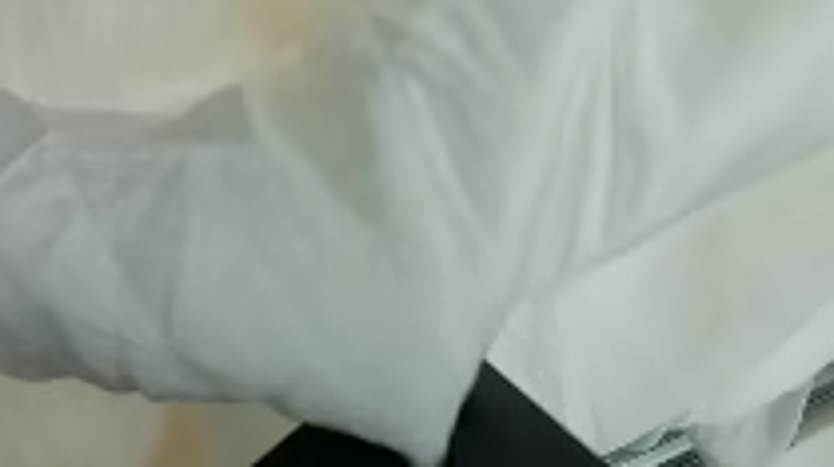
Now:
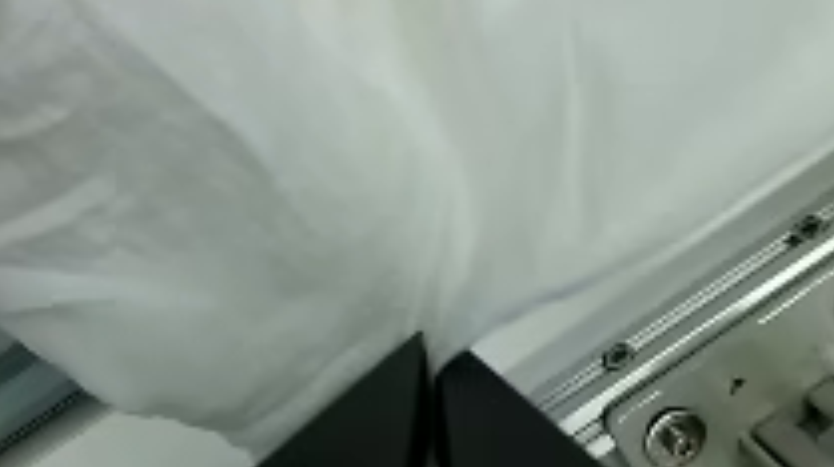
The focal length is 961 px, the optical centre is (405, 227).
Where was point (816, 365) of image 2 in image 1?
out of view
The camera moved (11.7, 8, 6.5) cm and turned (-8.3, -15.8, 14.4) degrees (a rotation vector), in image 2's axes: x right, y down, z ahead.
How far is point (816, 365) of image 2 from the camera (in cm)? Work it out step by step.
In image 1: out of view, so can't triangulate
Depth by eye ≈ 28.2 cm
